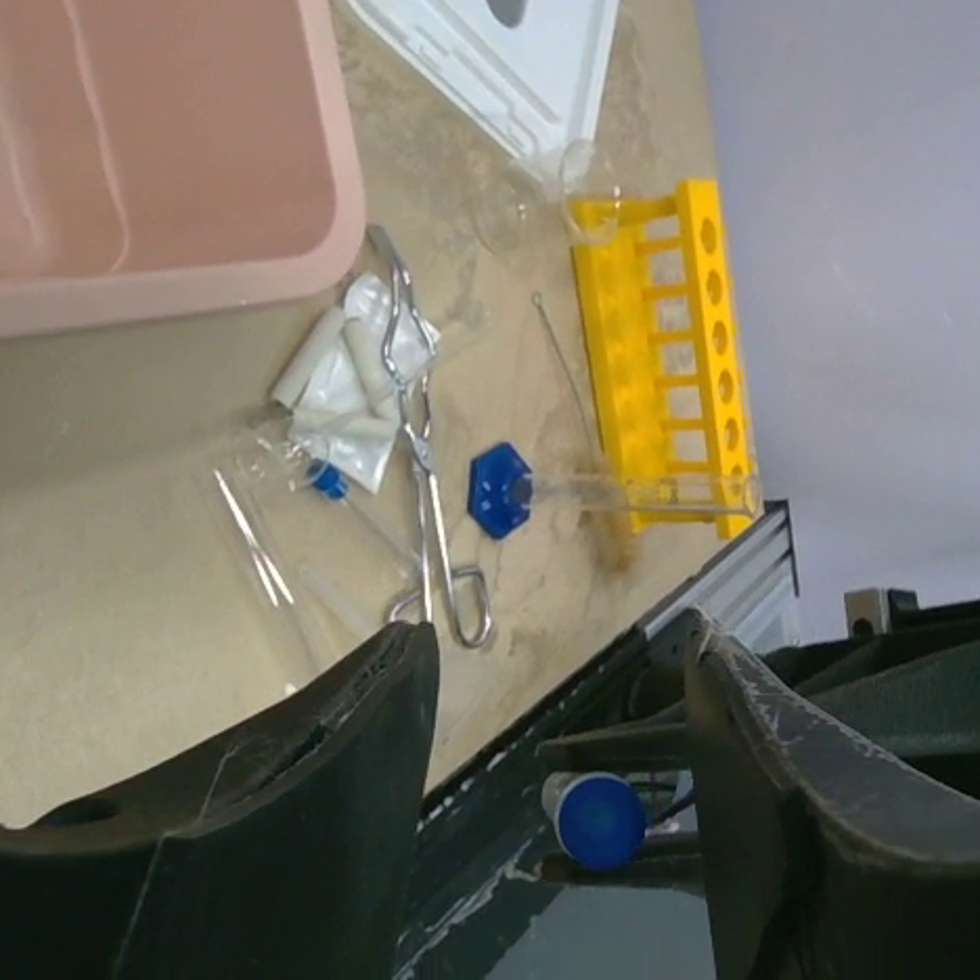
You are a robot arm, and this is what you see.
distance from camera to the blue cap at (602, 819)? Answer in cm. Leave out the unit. 13.5
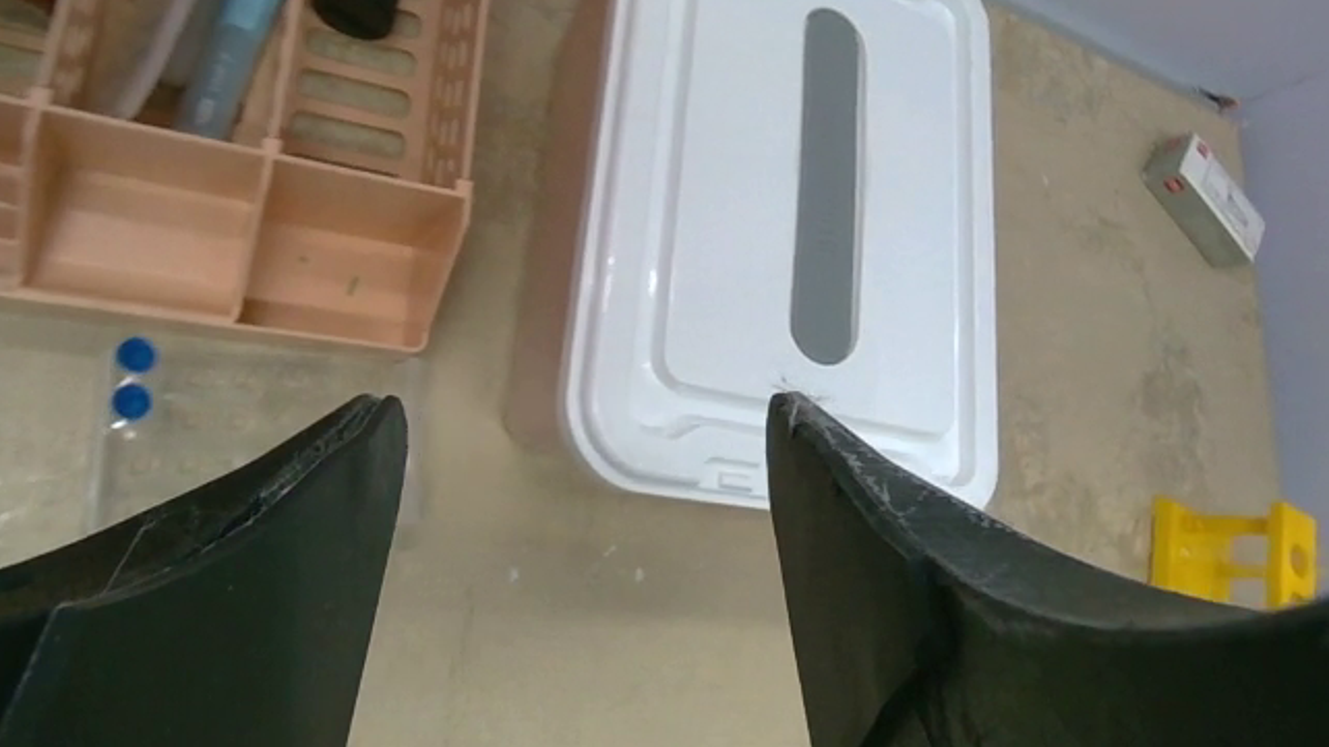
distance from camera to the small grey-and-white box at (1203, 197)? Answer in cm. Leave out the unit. 75.3
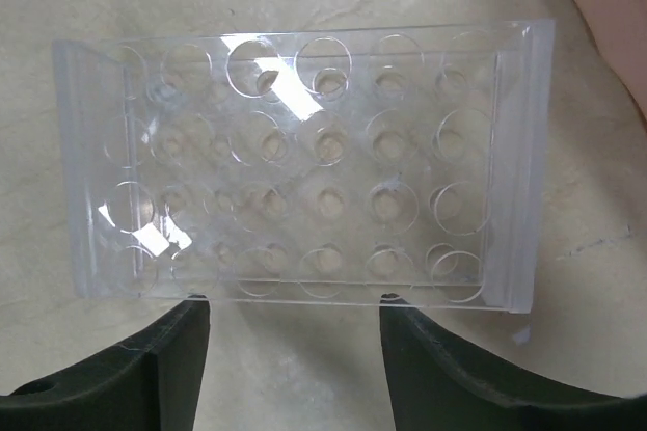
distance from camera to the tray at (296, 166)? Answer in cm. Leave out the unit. 15.7
